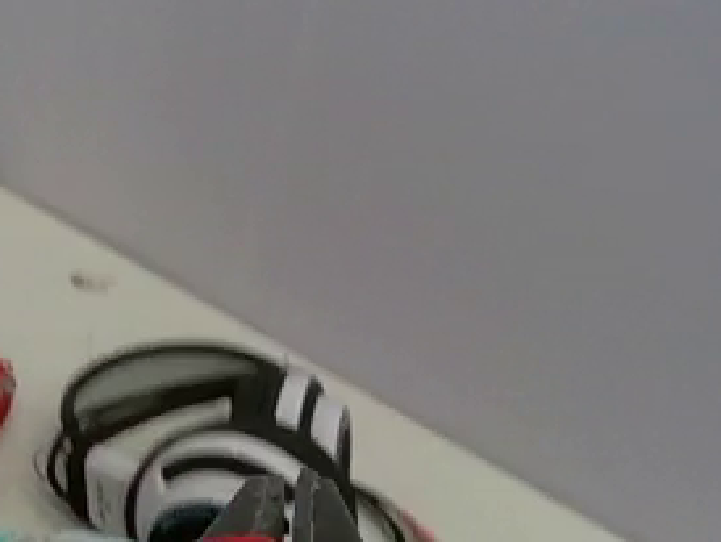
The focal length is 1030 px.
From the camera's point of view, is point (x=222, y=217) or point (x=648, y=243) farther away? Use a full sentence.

Checking point (x=648, y=243) against point (x=222, y=217), the farther from the camera turns out to be point (x=222, y=217).

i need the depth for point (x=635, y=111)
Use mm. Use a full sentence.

The z-distance from the camera to point (x=635, y=111) is 576 mm.

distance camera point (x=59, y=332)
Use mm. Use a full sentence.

Point (x=59, y=332) is at a depth of 656 mm.

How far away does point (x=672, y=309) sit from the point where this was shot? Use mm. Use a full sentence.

Point (x=672, y=309) has a depth from the camera of 590 mm.

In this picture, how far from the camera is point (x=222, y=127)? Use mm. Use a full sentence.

From the lens, point (x=222, y=127) is about 709 mm away.

